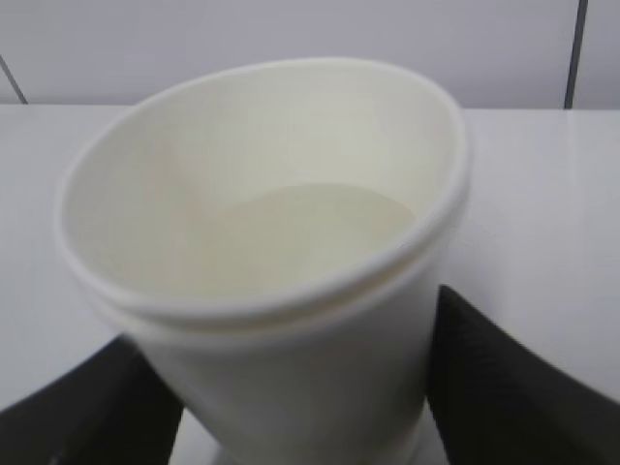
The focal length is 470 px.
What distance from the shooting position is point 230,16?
29.0 centimetres

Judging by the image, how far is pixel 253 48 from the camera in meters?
0.300

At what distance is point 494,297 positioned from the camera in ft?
0.528

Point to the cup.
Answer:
(263,280)

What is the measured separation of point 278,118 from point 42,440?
0.260 feet

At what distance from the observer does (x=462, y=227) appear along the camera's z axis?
0.189 metres

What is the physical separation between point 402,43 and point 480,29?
4.1 cm

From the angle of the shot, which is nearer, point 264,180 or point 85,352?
point 264,180

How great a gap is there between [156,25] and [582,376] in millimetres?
303

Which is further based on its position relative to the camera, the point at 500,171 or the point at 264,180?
the point at 500,171

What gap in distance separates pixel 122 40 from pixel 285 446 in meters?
0.316

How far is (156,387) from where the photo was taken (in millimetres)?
93

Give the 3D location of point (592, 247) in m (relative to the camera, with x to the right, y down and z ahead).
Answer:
(0.099, 0.011, 0.169)

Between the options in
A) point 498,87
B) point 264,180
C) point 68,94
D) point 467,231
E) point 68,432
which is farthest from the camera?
point 68,94

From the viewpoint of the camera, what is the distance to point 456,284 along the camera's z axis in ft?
0.553

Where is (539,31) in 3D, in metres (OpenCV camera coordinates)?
(0.112, -0.091, 0.237)

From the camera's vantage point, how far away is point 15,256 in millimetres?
232

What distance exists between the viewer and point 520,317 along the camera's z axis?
0.153m
